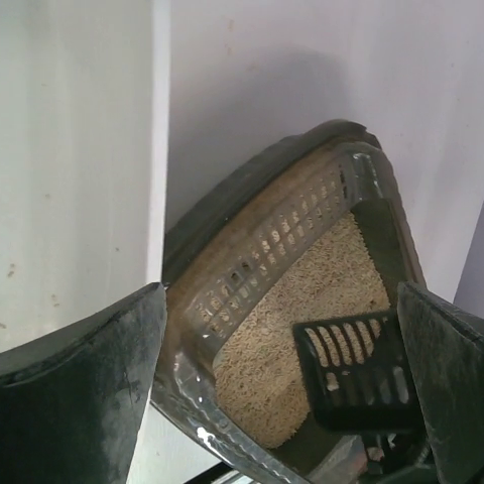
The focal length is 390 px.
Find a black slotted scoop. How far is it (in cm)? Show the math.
Position in the image: (358, 382)
Edges: (344, 318), (370, 433)
Span in the image = sqrt((370 - 344)**2 + (433 - 318)**2) = 118 px
Physical span ~ 10.5 cm
Distance from the camera = focal length * physical span / span in the image = 390 * 10.5 / 118 = 34.7 cm
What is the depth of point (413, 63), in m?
0.422
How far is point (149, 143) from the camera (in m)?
0.179
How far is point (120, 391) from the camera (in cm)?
10.8
